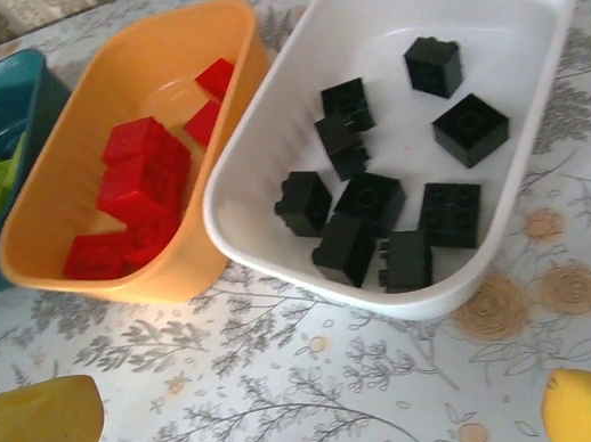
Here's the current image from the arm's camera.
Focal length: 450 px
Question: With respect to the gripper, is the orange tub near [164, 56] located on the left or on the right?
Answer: left

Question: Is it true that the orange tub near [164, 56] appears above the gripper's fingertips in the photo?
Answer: yes

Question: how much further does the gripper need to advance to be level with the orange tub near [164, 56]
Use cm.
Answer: 36.0cm

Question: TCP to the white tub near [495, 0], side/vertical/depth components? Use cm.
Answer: right by 12.2cm; up by 8.5cm; forward by 26.6cm

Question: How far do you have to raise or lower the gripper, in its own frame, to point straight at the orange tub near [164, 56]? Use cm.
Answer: up by 4.3cm

